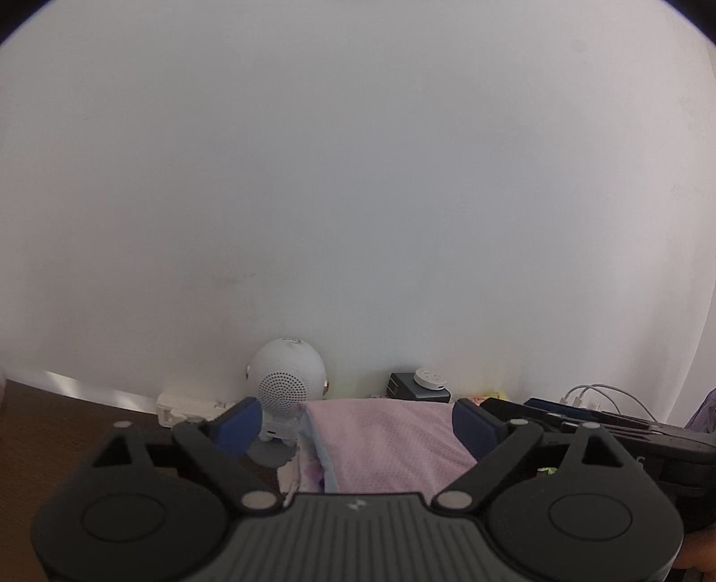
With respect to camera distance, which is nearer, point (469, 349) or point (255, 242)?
point (255, 242)

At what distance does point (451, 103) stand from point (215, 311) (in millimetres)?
375

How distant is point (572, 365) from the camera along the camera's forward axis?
0.509 meters

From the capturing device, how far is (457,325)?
43.0cm

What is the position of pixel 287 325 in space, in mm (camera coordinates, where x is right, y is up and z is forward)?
(-82, -3, 384)

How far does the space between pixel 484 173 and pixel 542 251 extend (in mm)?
146

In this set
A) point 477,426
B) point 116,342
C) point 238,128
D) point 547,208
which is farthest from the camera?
point 547,208

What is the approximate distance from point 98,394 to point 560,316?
0.694 meters

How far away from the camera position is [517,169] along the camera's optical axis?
0.367m

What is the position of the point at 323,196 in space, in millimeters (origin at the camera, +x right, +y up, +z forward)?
(-38, 137, 342)

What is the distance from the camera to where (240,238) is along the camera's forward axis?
339 millimetres

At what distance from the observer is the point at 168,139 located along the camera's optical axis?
28.1cm

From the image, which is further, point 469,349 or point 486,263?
point 469,349

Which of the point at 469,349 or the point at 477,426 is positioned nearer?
the point at 477,426

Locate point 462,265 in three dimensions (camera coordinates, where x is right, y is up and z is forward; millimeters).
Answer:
(131, 73, 401)

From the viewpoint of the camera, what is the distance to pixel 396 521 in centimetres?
5.4

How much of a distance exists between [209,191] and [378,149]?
191mm

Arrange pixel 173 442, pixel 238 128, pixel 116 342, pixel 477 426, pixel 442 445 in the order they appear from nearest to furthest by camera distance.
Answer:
pixel 173 442 < pixel 477 426 < pixel 442 445 < pixel 238 128 < pixel 116 342

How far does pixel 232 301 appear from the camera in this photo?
36.1 centimetres

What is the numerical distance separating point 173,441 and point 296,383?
0.803 ft

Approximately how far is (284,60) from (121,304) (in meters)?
0.341

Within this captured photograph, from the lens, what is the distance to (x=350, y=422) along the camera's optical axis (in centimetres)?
23.7

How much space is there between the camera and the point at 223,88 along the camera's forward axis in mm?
274
